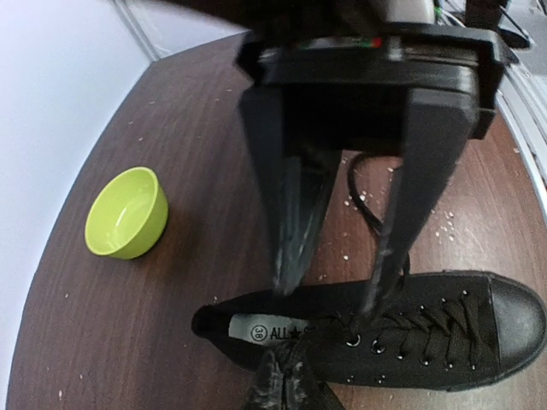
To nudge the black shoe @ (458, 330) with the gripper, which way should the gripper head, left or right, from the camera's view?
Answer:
right
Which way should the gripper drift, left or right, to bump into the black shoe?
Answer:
right
